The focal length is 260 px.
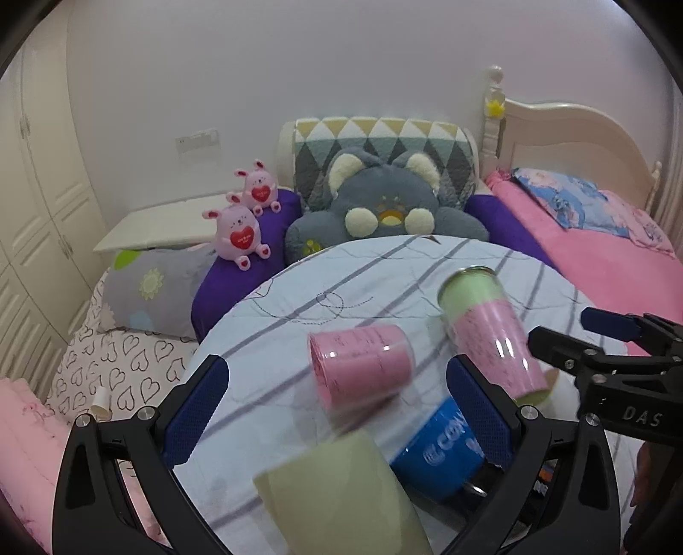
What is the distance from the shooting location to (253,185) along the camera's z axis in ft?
2.310

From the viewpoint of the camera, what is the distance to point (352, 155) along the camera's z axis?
77.1 cm

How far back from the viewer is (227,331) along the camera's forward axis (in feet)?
0.848

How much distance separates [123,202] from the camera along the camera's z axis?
45.42 inches

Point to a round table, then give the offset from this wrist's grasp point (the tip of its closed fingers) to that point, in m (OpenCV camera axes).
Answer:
[363,273], offset (0.033, -0.043, 0.182)

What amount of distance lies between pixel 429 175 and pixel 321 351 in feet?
2.526

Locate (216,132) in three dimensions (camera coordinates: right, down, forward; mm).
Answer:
(-526, -652, 940)

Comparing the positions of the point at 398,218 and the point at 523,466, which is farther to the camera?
the point at 398,218

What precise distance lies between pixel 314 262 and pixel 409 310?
0.136 meters

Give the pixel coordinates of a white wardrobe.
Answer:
[34,214]

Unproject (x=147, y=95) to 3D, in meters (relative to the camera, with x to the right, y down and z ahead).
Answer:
(-0.882, -0.862, 0.755)

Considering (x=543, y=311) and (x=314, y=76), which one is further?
(x=314, y=76)

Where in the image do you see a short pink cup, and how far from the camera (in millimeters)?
(361, 367), 164 millimeters

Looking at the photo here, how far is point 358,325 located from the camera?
0.843ft

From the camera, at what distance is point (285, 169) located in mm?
872

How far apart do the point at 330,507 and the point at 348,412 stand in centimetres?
10.3

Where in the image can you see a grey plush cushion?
(384, 214)

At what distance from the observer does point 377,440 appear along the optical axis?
0.566 feet

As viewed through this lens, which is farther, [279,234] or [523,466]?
[279,234]

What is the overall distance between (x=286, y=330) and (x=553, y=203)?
101.8cm

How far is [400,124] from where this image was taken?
83.1 cm

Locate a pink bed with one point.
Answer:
(598,239)

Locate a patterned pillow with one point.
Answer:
(384, 141)
